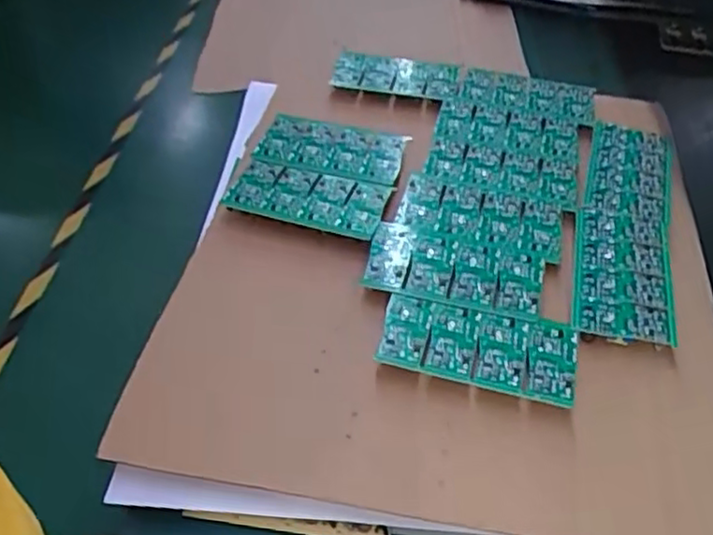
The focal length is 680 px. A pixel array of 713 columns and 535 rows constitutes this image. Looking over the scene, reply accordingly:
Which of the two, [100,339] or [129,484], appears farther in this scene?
[100,339]

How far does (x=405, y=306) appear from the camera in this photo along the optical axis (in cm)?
51.5

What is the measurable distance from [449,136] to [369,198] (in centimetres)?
13.9

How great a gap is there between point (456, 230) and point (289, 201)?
14.7cm

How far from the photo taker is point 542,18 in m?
1.13

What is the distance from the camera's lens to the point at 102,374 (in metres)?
1.39

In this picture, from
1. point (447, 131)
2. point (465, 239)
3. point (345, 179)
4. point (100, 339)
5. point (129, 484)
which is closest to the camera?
point (129, 484)

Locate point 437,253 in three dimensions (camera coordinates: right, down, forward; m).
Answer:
(0.066, -0.011, 0.557)

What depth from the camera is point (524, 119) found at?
0.70 meters

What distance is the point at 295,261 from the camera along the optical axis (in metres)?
0.59

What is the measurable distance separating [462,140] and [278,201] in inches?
8.08

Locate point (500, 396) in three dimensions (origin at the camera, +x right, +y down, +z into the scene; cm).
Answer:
(9.8, 8.7, 46.1)

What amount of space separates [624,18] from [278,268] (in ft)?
2.76

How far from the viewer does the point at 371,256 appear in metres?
0.55

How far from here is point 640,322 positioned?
501 mm

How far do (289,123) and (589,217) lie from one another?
0.987 feet

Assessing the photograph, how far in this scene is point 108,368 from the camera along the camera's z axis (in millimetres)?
1405

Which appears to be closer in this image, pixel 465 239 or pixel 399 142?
pixel 465 239

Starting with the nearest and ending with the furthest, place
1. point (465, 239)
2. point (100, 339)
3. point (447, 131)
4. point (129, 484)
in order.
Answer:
point (129, 484) → point (465, 239) → point (447, 131) → point (100, 339)

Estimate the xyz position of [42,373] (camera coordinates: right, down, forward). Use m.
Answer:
(-0.660, 0.223, 1.426)

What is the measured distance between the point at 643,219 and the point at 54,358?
4.125ft

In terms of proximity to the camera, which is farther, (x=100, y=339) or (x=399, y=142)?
(x=100, y=339)

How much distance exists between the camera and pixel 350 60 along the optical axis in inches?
31.64
